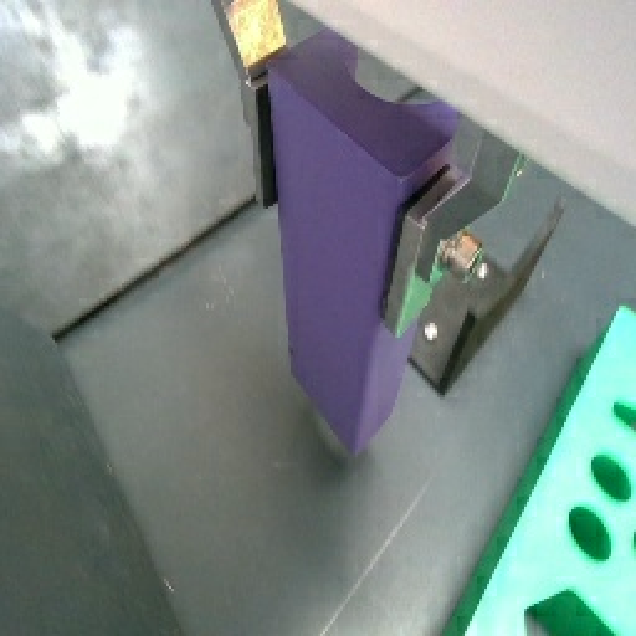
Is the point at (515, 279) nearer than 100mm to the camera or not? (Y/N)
N.
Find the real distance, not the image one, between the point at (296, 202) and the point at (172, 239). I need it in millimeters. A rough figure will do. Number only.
223
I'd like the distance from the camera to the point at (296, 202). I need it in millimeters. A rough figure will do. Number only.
154
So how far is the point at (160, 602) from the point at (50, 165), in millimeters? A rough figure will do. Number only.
254
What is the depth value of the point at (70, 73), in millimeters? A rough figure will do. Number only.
306
